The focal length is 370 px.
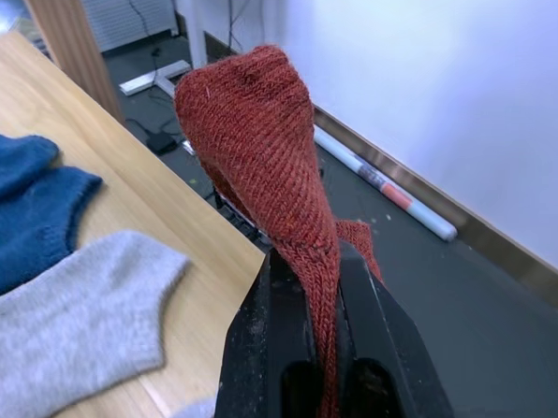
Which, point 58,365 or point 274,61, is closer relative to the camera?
point 274,61

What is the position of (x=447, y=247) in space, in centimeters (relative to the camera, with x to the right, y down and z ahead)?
(49.5, 11.3, 107.2)

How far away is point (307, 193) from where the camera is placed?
80 mm

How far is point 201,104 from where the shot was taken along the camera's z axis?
8.3cm

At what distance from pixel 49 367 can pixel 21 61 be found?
38.4 cm

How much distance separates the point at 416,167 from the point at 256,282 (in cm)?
110.5

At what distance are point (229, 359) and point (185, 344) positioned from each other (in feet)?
0.60

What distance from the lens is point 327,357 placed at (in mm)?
63

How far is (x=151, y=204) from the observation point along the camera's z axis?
294 millimetres

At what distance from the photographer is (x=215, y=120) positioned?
82 mm

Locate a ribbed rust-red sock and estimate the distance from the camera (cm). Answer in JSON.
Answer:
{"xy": [257, 135], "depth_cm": 8.2}

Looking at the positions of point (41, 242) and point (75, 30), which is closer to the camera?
point (41, 242)

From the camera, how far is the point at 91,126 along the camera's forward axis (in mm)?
353

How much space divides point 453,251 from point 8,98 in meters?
1.07

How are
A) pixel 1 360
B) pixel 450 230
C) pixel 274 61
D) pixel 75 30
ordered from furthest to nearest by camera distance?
pixel 450 230 > pixel 75 30 > pixel 1 360 > pixel 274 61

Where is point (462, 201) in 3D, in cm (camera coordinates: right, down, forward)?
(51.1, -2.0, 102.2)

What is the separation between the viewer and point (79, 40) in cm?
40.7

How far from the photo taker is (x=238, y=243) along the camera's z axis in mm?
276
